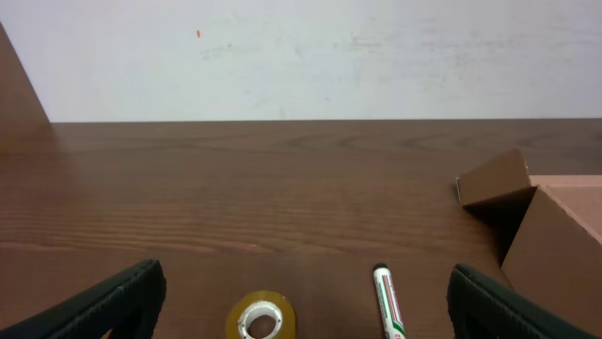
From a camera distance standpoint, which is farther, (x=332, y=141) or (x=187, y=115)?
(x=187, y=115)

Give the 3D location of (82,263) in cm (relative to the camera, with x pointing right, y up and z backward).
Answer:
(-23.1, -9.7, -31.5)

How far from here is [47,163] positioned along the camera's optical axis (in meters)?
0.497

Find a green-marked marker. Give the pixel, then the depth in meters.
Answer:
[387,301], 0.254 meters

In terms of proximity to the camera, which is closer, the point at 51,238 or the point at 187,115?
the point at 51,238

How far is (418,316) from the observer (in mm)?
258

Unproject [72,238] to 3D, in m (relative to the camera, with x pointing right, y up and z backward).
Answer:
(-0.265, -0.079, -0.346)

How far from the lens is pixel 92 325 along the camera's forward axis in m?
0.065

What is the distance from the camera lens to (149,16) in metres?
0.507

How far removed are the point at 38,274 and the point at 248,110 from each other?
39.5 cm

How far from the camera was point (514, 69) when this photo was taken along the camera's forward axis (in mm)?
528

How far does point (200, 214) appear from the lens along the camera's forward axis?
0.379 m

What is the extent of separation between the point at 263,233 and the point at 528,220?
0.255 metres

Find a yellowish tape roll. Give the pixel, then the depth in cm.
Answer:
(263, 317), 25.8 cm

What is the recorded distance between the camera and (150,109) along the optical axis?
0.601m

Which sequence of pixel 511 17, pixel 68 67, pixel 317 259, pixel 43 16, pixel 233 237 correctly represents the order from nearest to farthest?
pixel 317 259, pixel 233 237, pixel 511 17, pixel 43 16, pixel 68 67

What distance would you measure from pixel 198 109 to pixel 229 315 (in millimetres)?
446

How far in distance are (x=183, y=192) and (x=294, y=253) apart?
192 mm

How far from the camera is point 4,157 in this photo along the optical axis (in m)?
0.516
